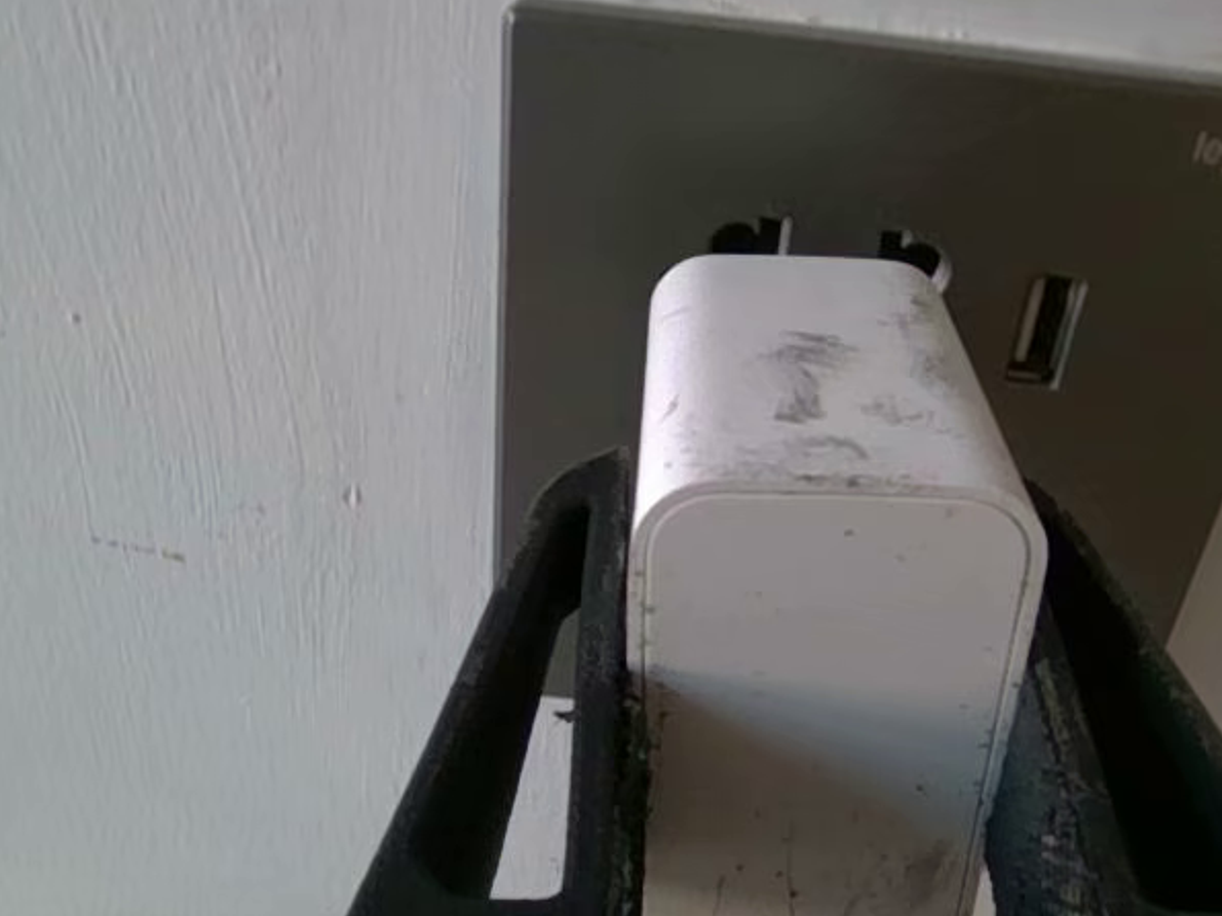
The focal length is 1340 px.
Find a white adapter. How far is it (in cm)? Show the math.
Position in the image: (830, 730)
Edge pixels: (631, 645), (1023, 665)
Span in pixels = sqrt((1023 - 631)^2 + (665 - 645)^2) = 393 px
True span: about 2.8 cm
Distance from the camera = focal length * true span / span in pixels = 1340 * 2.8 / 393 = 9.5 cm
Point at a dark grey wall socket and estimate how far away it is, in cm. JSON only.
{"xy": [1153, 276], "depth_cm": 14.3}
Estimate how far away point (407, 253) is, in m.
0.16
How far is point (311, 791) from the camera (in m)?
0.20
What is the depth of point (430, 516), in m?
0.18
